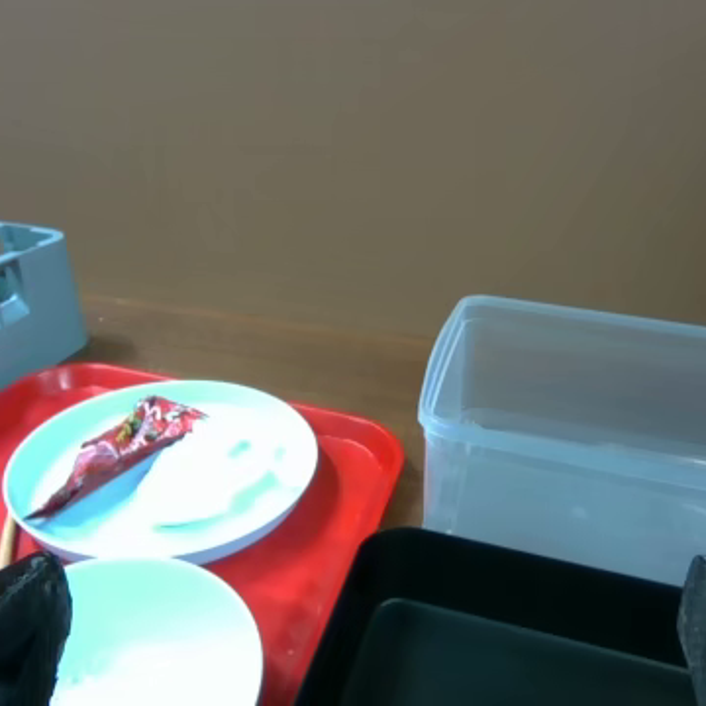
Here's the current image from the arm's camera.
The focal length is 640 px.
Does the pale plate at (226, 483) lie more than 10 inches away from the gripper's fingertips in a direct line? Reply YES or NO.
YES
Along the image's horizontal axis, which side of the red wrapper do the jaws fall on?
right
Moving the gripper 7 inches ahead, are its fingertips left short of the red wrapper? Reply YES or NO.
YES
